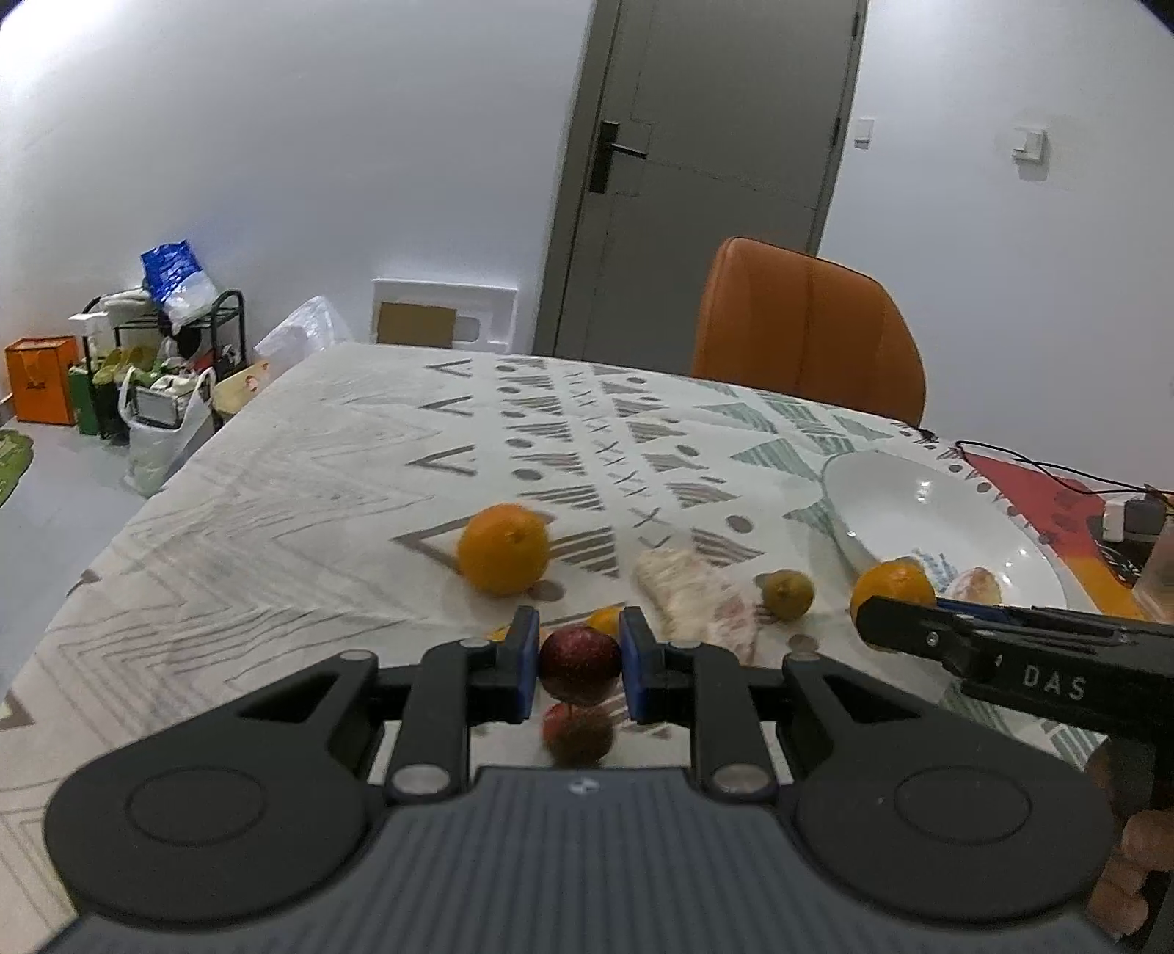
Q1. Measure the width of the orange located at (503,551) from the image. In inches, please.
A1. approximately 1.6 in

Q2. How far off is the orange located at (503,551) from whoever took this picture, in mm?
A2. approximately 237 mm

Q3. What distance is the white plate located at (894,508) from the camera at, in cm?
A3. approximately 37.5 cm

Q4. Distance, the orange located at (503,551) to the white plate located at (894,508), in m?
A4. approximately 0.309 m

